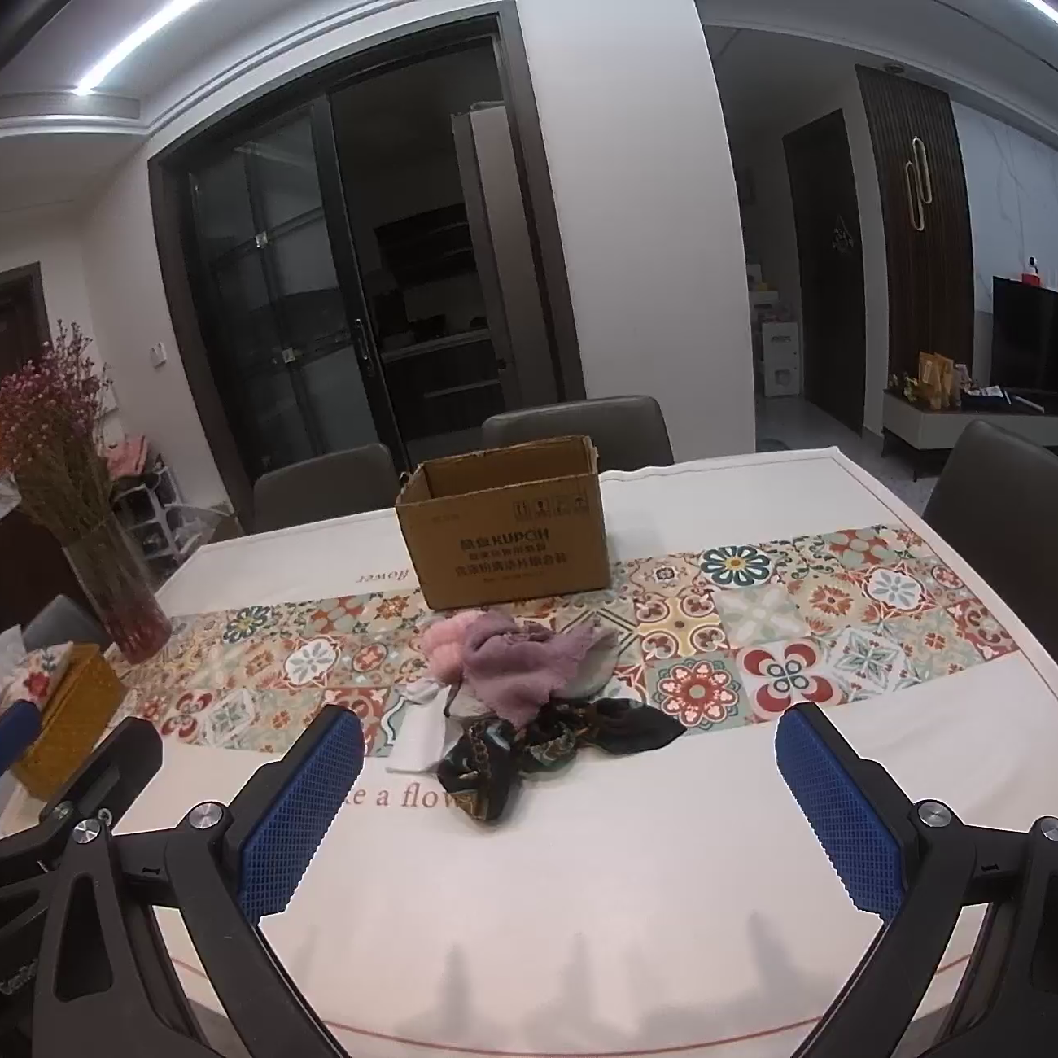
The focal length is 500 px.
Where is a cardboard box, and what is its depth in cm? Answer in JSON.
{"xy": [501, 523], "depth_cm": 55.1}
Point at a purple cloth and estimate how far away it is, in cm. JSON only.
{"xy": [514, 666], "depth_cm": 43.4}
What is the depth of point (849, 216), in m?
2.099
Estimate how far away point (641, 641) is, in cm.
52.0
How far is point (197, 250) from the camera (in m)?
1.312
